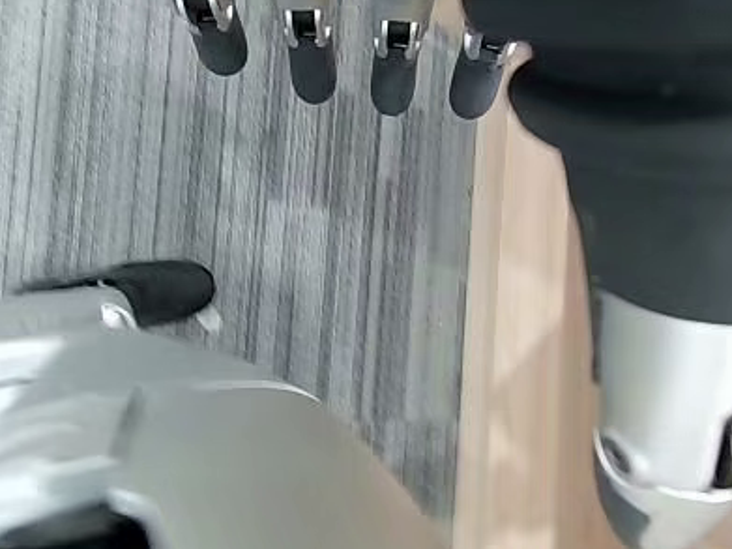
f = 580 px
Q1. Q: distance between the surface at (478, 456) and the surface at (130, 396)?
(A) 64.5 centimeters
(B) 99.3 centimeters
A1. (A) 64.5 centimeters

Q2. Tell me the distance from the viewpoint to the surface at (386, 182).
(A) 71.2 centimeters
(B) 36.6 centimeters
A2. (A) 71.2 centimeters

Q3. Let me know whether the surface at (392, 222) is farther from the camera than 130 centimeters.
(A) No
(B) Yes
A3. (A) No

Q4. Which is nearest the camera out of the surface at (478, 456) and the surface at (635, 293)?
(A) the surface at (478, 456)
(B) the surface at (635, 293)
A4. (B) the surface at (635, 293)

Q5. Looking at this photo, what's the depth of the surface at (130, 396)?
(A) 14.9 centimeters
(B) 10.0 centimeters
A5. (A) 14.9 centimeters

